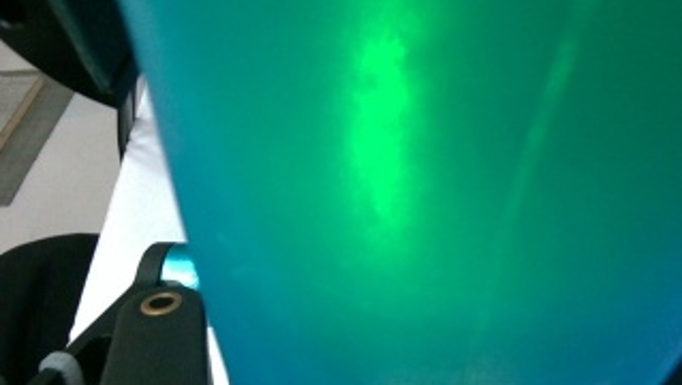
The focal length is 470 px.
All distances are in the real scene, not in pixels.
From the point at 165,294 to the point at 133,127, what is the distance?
0.880ft

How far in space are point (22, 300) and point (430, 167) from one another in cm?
33.9

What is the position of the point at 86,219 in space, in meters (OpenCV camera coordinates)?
(-0.657, 0.069, 1.206)

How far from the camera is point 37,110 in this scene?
5.073ft

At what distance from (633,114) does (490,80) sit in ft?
0.04

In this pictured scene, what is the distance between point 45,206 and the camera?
1246 mm

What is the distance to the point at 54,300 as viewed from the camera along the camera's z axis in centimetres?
30.6

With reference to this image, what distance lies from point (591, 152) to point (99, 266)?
251 millimetres

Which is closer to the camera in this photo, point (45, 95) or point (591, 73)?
point (591, 73)

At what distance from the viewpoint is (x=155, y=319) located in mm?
74

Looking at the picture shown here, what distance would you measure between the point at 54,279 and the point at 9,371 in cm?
6.5

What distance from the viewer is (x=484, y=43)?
0.04 m

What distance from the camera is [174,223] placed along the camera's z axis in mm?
258

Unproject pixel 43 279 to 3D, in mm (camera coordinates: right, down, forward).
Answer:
(-200, 58, 314)

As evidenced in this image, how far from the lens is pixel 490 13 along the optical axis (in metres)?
0.04

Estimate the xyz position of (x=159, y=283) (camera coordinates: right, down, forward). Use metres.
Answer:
(-0.035, 0.018, 0.091)

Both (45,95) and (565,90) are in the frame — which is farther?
(45,95)

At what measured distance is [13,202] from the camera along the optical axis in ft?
4.15

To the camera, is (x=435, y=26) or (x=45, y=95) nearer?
(x=435, y=26)

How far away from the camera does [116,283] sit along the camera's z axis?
233mm

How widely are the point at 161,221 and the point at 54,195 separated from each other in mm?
1221
